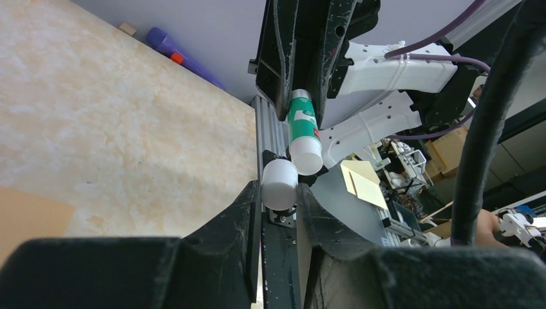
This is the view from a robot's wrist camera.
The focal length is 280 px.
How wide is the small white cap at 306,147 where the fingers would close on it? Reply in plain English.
Maybe 0.7 inches.
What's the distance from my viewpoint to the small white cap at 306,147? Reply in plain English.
The depth is 6.2 inches.
